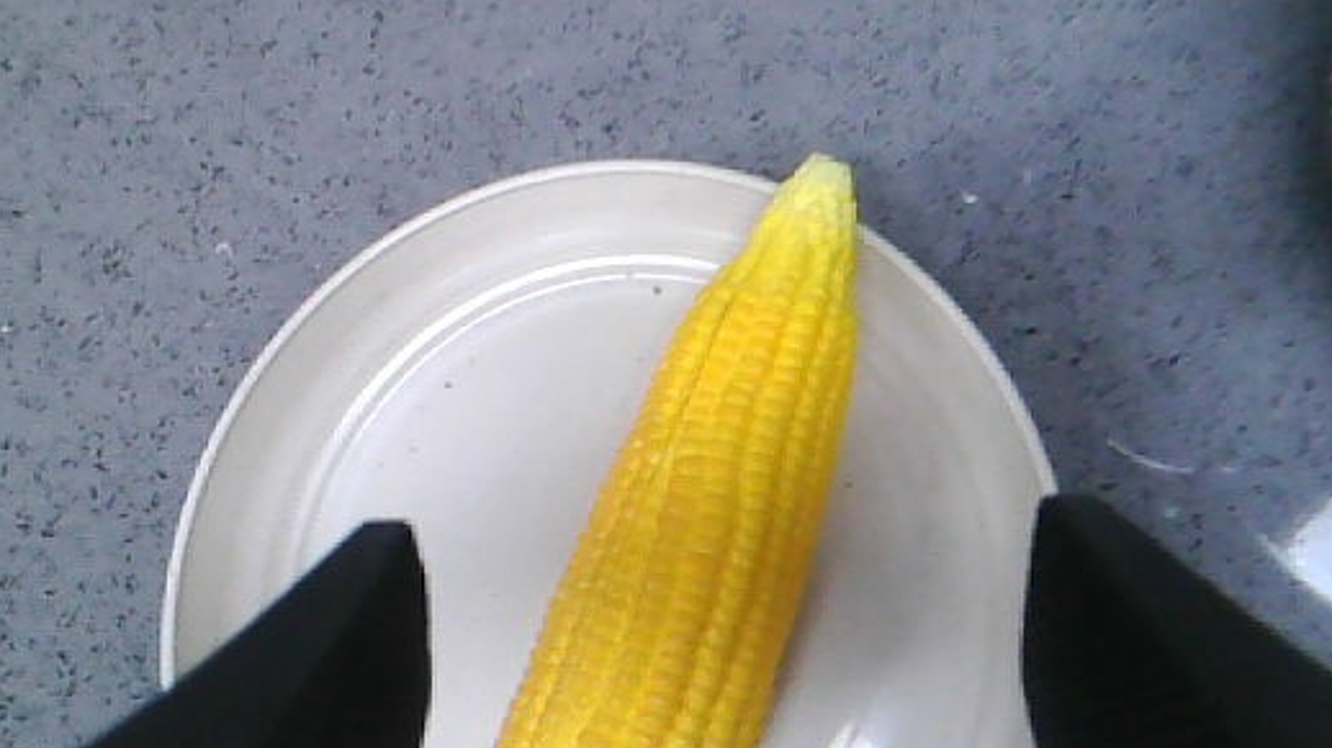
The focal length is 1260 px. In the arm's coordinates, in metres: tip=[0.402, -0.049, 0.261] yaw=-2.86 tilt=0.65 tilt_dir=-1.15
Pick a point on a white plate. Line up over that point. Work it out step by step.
White plate: pixel (453, 389)
Going straight down, the gripper lands at: (781, 598)
Error right in the image: about -0.078 m
Error up in the image: about 0.048 m
Image right, in the arm's axes = (cos(yaw), sin(yaw)) = (cos(-2.86), sin(-2.86)) = (-0.961, -0.278)
Image up, in the arm's axes = (-sin(yaw), cos(yaw)) = (0.278, -0.961)
Move = error right * image right + error up * image up = -0.078 * (-0.961, -0.278) + 0.048 * (0.278, -0.961) = (0.088, -0.024) m
New position = tip + move = (0.402, -0.049) + (0.088, -0.024) = (0.490, -0.073) m
Length of the move = sqrt(0.088^2 + (-0.024)^2) = 0.091 m
Lined up before the move (within 0.02 m)? 0.091 >= 0.02, so no
